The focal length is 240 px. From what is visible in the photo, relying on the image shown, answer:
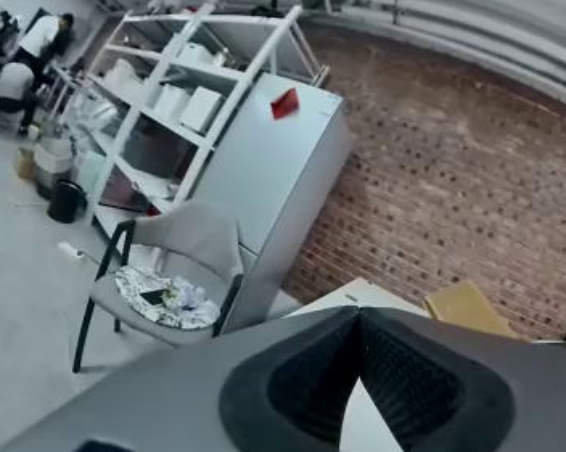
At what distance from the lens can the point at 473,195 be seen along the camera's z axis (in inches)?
49.19

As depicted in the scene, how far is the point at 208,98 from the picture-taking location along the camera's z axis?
143.8 cm

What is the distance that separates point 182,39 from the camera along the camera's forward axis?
1.685 m

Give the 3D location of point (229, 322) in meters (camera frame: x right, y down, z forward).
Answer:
(-0.291, 0.501, 1.295)

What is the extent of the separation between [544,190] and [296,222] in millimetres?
1695

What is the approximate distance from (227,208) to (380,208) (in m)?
0.968

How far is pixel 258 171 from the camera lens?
121.9 centimetres

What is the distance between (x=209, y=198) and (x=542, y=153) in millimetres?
2211

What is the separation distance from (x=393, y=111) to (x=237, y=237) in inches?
54.74

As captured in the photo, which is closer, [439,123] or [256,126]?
[256,126]

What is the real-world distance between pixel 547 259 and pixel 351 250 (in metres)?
1.364

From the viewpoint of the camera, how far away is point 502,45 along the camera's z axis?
0.904 m

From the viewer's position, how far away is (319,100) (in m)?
1.106

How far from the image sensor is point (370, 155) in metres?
1.589

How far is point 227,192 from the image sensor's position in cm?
128.9

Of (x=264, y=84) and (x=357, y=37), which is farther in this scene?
(x=357, y=37)

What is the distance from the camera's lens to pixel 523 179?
42.56 inches

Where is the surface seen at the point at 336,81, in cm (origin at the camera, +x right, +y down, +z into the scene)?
(39.6, -120.0, 175.4)

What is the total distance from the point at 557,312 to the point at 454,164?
4.210 ft

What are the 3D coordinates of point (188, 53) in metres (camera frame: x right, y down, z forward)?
(-0.804, -1.269, 1.625)
